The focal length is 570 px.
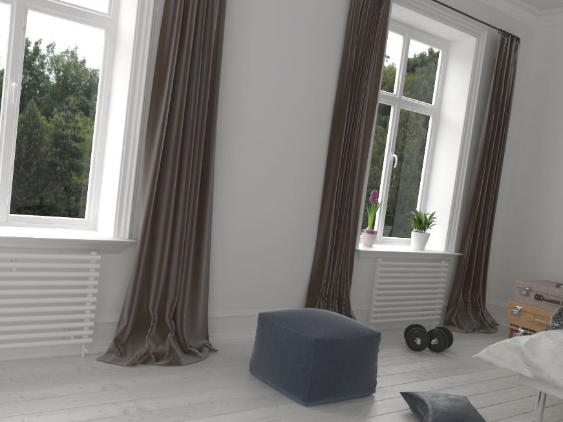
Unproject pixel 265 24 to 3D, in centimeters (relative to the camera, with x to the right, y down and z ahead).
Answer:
(-11, -122, 378)

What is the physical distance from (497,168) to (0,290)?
4.31 m

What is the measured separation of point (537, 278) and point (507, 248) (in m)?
0.42

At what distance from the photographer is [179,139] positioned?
10.9 feet

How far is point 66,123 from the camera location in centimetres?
343

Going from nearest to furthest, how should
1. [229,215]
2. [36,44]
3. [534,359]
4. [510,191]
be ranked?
1. [534,359]
2. [36,44]
3. [229,215]
4. [510,191]

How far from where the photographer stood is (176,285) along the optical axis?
3.39m

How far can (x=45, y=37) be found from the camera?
3.30 m

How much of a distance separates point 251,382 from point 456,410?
3.55 feet

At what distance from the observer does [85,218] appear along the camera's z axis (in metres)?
3.56

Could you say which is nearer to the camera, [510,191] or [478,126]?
[478,126]

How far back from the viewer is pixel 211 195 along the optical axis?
3.62 metres

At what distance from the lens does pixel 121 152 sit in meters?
3.33

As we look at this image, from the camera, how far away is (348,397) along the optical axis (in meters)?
3.07

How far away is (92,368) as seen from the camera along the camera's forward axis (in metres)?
3.06

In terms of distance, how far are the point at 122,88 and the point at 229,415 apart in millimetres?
1952

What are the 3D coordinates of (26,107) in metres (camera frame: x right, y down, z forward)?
(-1.47, -0.60, 3.28)

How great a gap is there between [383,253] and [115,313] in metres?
2.23

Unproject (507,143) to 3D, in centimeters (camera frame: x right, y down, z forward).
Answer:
(218, -65, 562)

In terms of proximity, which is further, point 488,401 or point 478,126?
point 478,126

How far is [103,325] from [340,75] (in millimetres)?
2371

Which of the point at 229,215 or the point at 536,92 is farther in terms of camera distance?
the point at 536,92

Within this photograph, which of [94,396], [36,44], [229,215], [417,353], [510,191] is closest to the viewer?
[94,396]
